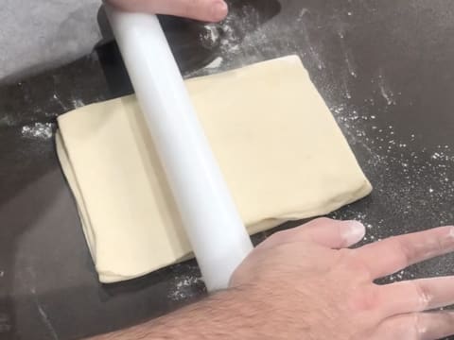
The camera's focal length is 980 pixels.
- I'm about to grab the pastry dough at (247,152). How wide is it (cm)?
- Around 15.0 cm
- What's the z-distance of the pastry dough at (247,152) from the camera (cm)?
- Around 92.2 cm
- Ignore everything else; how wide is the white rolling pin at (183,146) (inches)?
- Around 1.7 in
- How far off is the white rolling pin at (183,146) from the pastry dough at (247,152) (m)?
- Around 0.074 m
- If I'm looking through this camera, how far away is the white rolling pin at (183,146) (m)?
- Around 0.878 m
